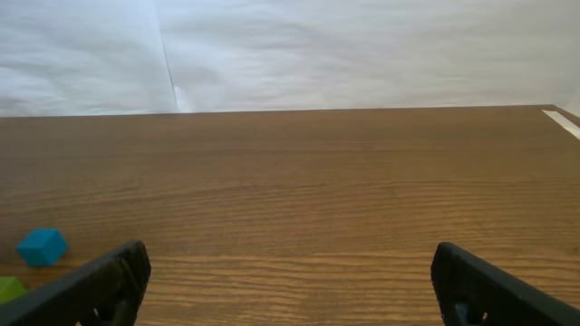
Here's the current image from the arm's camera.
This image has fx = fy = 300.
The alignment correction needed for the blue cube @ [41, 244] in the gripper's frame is 253 millimeters to the left and 137 millimeters down.
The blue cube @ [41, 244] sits 323 millimeters from the gripper's fingertips.
